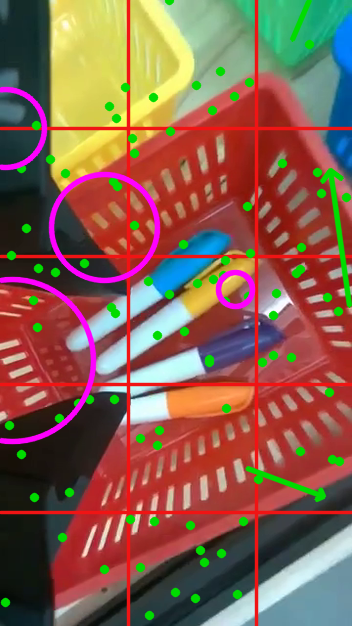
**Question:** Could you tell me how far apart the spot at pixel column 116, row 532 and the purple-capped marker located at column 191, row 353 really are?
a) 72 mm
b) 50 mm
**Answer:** a

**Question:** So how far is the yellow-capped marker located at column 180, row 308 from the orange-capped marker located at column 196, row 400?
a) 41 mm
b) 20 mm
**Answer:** a

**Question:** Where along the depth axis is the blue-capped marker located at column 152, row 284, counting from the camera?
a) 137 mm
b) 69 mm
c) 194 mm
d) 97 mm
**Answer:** a

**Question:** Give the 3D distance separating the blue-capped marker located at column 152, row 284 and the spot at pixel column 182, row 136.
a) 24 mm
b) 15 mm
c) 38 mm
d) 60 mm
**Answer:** d

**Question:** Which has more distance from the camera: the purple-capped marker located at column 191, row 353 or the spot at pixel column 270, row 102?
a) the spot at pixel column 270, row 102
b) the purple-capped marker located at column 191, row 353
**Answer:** b

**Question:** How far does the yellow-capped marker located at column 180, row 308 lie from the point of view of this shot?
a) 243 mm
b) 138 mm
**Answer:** b

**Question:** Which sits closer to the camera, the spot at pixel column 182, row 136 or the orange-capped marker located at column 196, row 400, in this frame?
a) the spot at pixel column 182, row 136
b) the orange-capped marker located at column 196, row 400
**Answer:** a

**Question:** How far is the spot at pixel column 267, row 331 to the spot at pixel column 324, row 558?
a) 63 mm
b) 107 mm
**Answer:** b

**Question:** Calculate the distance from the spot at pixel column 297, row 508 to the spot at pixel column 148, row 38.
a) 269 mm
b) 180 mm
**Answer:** b

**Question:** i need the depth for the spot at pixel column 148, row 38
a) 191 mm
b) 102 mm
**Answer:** b

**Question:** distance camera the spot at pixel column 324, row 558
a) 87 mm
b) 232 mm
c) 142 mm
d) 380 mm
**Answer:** c

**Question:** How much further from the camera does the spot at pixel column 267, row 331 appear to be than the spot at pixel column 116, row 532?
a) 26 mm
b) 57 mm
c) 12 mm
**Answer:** a

